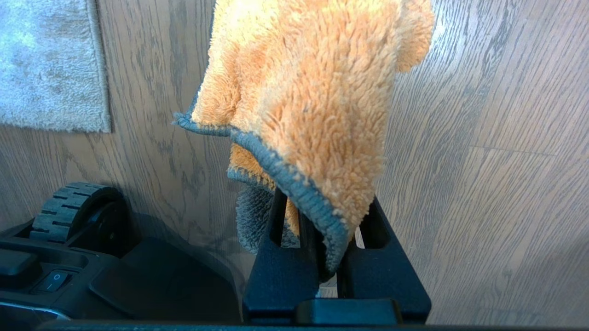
(1) In this image, which is closer: the surface at (137, 189) or the surface at (60, 127)? Tell me briefly.
Solution: The surface at (60, 127) is closer.
(2) Can you see whether the surface at (443, 298) or the surface at (447, 199) is farther from the camera? Tell me briefly.
Solution: The surface at (443, 298) is further.
(3) Checking: how far is the surface at (568, 288) from my camera right now? Roughly is fine. Tell me briefly.
Solution: It's 51 cm away.
(4) What's the depth of the surface at (165, 264) in this frame? Roughly is fine. Tell me briefly.
Solution: Looks like 47 cm.
(5) camera to the surface at (200, 223) distance pls
Roughly is fine. Tell me briefly.
Solution: Maybe 52 cm.
(6) How far is the surface at (165, 264) away from the surface at (447, 199)? Roughly is fine. Tell me briefly.
Solution: Roughly 46 cm in a straight line.
